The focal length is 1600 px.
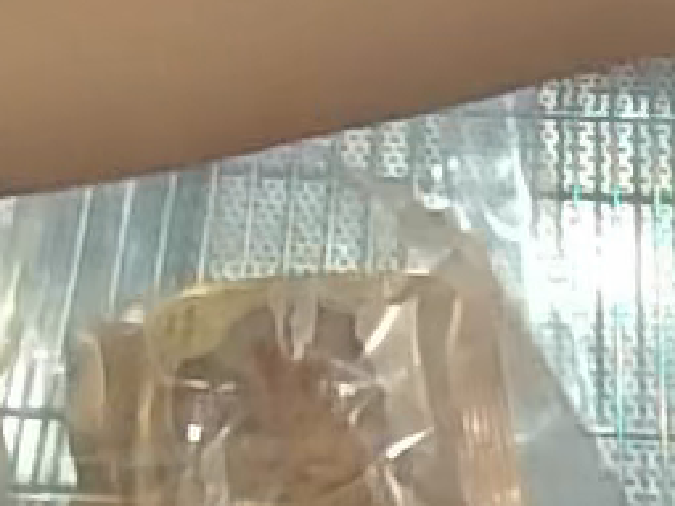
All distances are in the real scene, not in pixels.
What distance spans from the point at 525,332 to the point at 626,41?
9.60 inches

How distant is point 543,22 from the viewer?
0.332 m

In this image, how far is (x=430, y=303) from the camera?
0.515 meters

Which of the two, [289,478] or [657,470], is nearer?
[289,478]

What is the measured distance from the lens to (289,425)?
490 mm

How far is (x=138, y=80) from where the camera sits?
0.349m

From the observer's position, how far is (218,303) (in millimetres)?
520

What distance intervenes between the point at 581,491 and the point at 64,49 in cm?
26.7

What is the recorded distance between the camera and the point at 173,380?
508 mm

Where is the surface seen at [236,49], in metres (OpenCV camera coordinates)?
(-0.021, -0.043, 0.341)

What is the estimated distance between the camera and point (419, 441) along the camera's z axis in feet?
1.588

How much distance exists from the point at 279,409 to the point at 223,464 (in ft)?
0.078

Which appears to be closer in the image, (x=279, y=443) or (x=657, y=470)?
(x=279, y=443)

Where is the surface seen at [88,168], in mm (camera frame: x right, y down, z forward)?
(-57, -20, 378)

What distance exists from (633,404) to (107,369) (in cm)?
18.3

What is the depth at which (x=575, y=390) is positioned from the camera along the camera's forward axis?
55.9 centimetres

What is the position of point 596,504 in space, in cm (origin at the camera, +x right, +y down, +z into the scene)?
(8.7, 8.5, 53.5)

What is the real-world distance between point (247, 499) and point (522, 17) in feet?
0.666

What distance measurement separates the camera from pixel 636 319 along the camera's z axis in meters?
0.585

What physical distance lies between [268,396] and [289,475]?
0.089 ft
